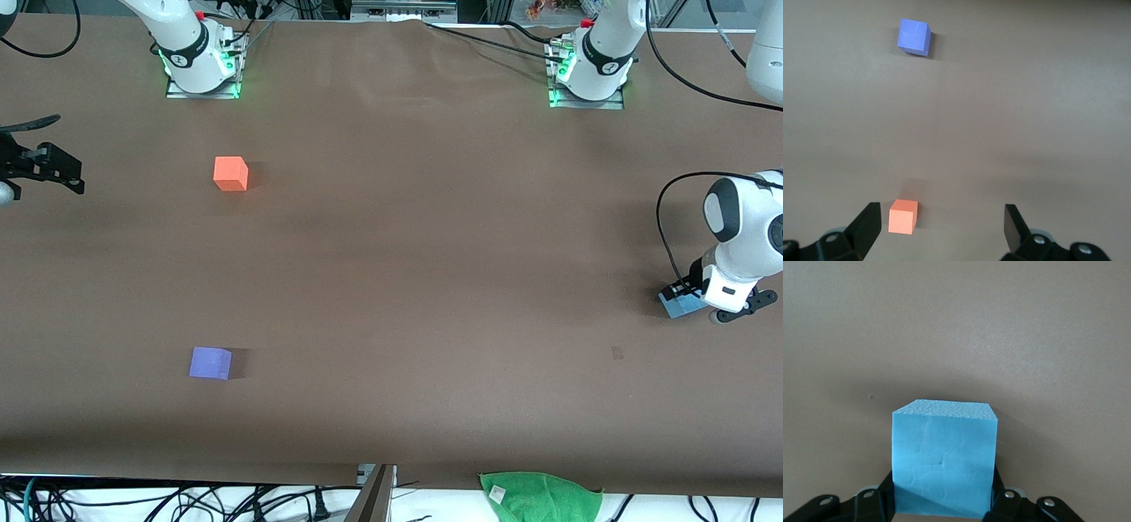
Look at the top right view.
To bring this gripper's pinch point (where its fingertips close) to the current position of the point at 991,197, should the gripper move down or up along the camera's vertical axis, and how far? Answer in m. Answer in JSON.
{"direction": "down", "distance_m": 0.125}

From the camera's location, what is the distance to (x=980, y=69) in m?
0.531

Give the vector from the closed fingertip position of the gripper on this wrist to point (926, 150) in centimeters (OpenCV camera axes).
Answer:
(-7.5, -0.9, 39.8)

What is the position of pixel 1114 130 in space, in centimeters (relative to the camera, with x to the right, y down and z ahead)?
(41.6, -0.3, 55.3)

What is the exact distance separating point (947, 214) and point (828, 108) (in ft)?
1.405

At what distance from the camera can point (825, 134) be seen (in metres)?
0.556

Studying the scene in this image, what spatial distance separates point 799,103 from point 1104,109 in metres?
0.797

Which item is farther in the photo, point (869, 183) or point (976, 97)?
point (869, 183)

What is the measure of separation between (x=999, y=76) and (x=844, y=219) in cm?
58.2

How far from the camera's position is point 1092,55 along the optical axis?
0.525 meters

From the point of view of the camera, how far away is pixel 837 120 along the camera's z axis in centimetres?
55.0

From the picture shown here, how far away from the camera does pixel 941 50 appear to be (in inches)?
20.64

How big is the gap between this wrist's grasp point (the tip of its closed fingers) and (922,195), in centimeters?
44.3

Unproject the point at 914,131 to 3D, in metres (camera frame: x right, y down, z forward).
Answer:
(-0.114, 0.001, 0.555)

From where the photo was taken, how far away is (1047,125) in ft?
1.810

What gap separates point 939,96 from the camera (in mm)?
541

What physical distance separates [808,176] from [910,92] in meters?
0.368

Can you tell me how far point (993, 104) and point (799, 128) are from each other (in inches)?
20.26

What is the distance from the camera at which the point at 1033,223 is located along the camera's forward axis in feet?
1.945

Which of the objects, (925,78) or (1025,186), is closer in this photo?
(925,78)

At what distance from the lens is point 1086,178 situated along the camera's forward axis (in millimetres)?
573

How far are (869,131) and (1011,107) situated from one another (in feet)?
1.242

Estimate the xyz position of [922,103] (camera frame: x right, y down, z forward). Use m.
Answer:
(-0.094, -0.072, 0.544)

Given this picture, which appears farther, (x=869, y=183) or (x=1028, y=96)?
(x=869, y=183)

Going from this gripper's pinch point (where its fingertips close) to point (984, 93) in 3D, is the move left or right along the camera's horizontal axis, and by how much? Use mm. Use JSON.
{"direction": "right", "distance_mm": 79}
